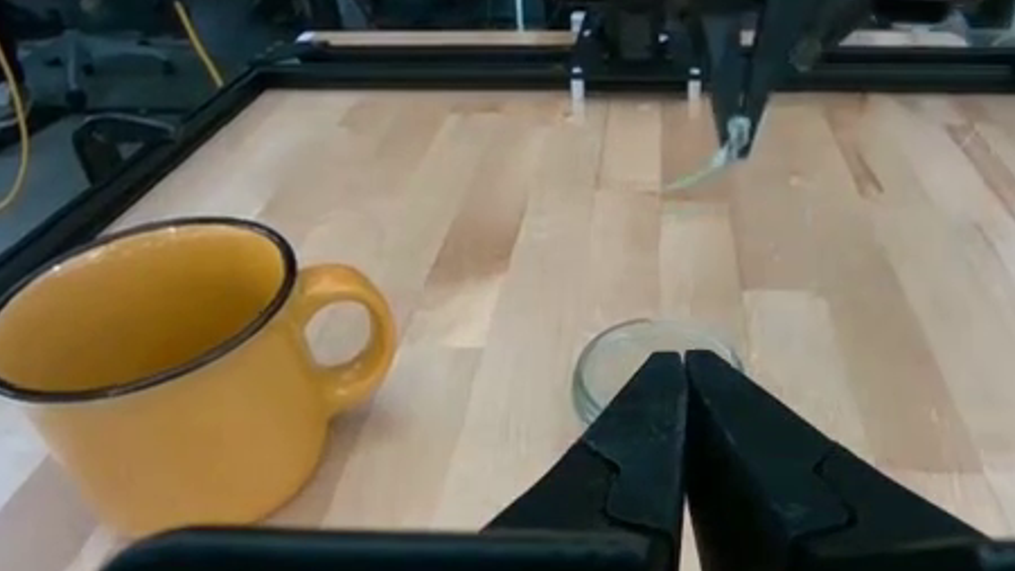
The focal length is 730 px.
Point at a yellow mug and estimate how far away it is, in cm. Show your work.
Location: (143, 344)
Endpoints: (96, 242), (306, 478)
Apparent size = √((306 − 96)² + (478 − 242)²) = 316 px
Physical size ≈ 13.5 cm
Distance = focal length × physical size / apparent size = 730 × 13.5 / 316 = 31.2 cm
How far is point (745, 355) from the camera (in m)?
0.394
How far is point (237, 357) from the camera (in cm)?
26.2
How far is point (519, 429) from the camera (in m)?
0.352
